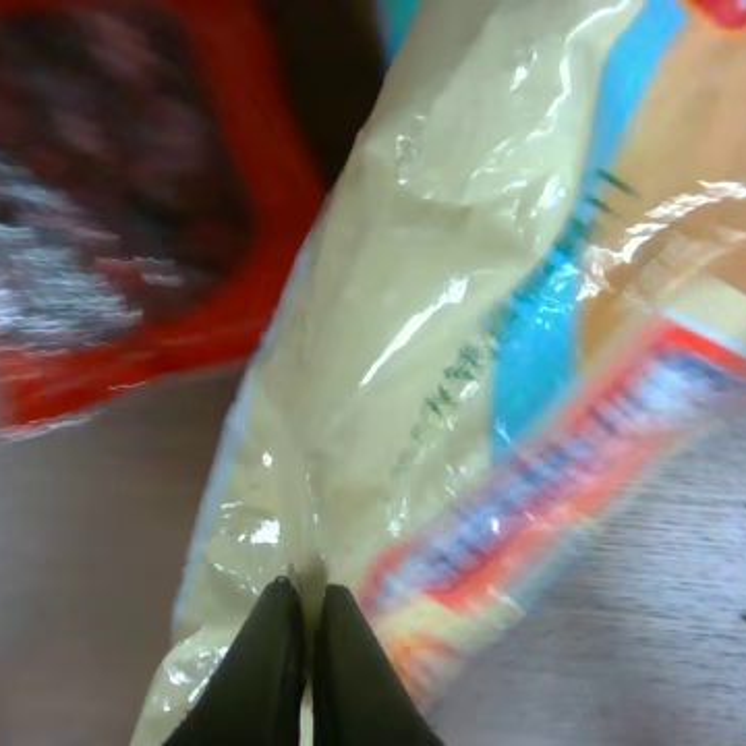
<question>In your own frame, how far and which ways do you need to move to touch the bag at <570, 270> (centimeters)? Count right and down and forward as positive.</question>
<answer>+7.3, -1.9, +10.8</answer>
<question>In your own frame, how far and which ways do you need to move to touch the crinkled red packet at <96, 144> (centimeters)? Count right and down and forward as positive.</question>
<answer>-4.8, -5.5, +8.8</answer>
